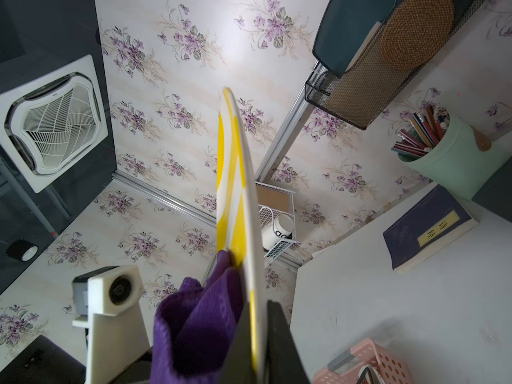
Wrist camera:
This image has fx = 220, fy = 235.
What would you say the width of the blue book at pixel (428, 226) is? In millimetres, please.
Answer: 125 millimetres
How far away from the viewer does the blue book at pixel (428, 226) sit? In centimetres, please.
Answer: The camera is 48.9 centimetres from the blue book at pixel (428, 226).
